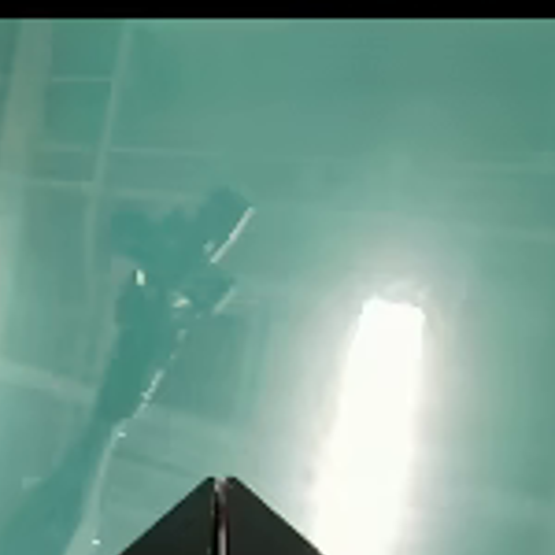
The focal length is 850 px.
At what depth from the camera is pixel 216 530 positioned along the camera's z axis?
14.0 centimetres

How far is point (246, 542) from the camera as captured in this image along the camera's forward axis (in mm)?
137

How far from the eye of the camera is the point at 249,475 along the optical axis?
0.427 m

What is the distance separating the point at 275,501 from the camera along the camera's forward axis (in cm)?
42.0

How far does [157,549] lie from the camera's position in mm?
126

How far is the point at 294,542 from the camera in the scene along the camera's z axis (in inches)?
5.26
